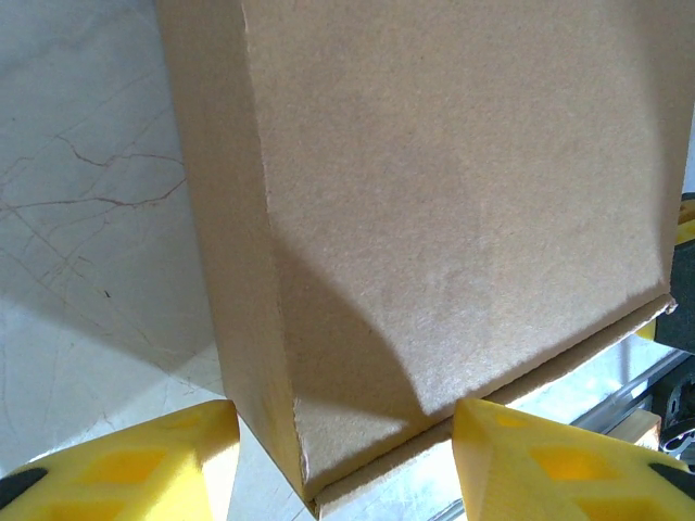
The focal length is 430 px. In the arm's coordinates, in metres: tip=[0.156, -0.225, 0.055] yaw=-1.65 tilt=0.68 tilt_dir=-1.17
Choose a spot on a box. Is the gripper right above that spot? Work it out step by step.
Box: pixel (436, 183)
Spot straight below the gripper: (344, 423)
Gap right in the image ≈ 0.013 m
Gap up in the image ≈ 0.051 m
Image right, in the arm's axes = (cos(yaw), sin(yaw)) = (cos(-1.65), sin(-1.65)) = (-0.079, -0.997)
Image up, in the arm's axes = (-sin(yaw), cos(yaw)) = (0.997, -0.079)
Move = gap right × image right + gap up × image up = 0.013 × (-0.079, -0.997) + 0.051 × (0.997, -0.079) = (0.050, -0.017) m
Goal = tip + move = (0.156, -0.225) + (0.050, -0.017) = (0.206, -0.242) m
Distance to move = √(0.050² + (-0.017)²) = 0.053 m
Lined up (within 0.02 m)? 0.053 ≥ 0.02, so no
